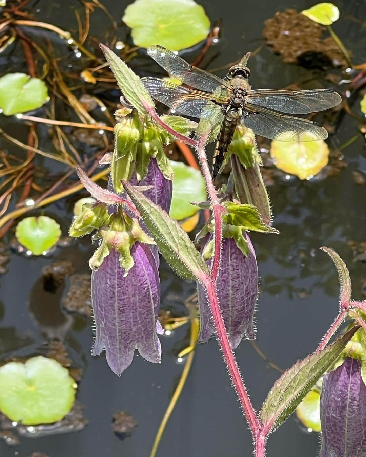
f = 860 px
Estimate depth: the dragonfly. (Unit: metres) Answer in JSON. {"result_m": 0.330}
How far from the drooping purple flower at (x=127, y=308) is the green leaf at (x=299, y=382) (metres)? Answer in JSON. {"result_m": 0.067}
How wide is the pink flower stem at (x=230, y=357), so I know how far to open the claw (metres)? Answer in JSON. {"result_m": 0.003}
